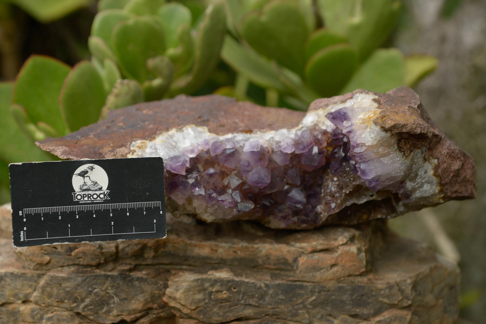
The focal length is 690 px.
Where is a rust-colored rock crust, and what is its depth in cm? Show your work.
Pixel: (285, 158)
Endpoints: (41, 145), (473, 168)
Apparent size = sqrt((473 - 41)^2 + (168 - 145)^2) = 433 px
Real size ≈ 25.8 cm
Depth = focal length * real size / apparent size = 690 * 25.8 / 433 = 41.1 cm
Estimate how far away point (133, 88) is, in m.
0.50
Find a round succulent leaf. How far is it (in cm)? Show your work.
Pixel: (205, 50)
Endpoints: (187, 92), (222, 6)
Apparent size = sqrt((222 - 187)^2 + (92 - 6)^2) = 93 px
Real size ≈ 7.3 cm
Depth = focal length * real size / apparent size = 690 * 7.3 / 93 = 54.2 cm
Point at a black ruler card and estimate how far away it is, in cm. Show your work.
Pixel: (87, 201)
Endpoints: (11, 205), (163, 197)
Apparent size = sqrt((163 - 11)^2 + (205 - 197)^2) = 152 px
Real size ≈ 8.6 cm
Depth = focal length * real size / apparent size = 690 * 8.6 / 152 = 39.0 cm
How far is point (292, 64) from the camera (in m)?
0.58
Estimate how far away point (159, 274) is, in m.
0.43
